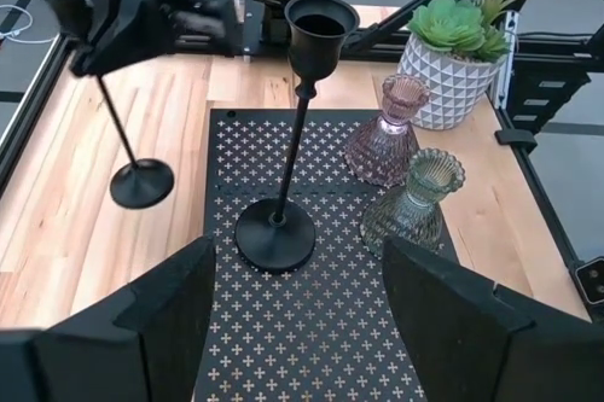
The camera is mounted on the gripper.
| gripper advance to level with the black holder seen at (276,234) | 0.196 m |
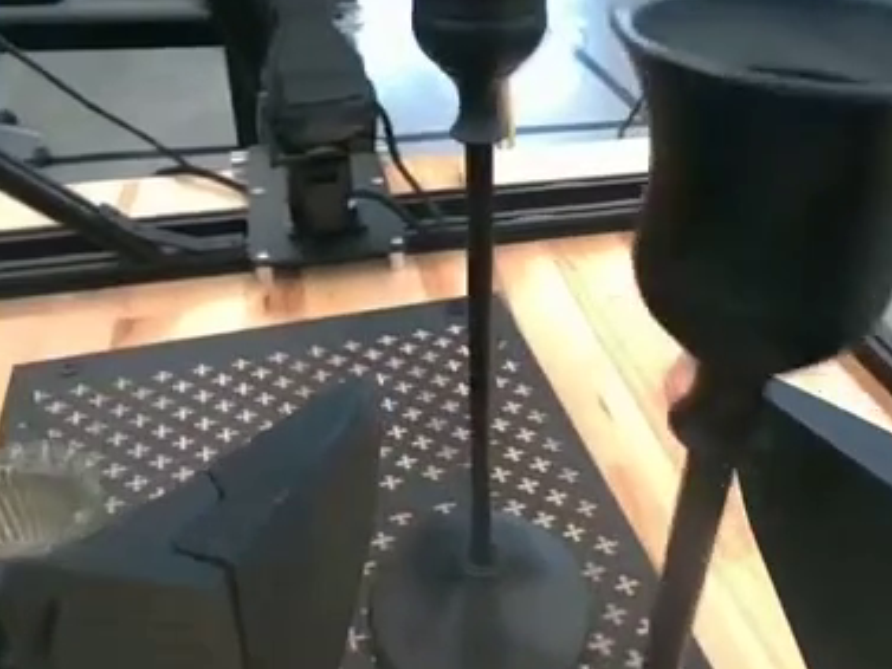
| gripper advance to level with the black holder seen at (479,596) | 0.087 m |
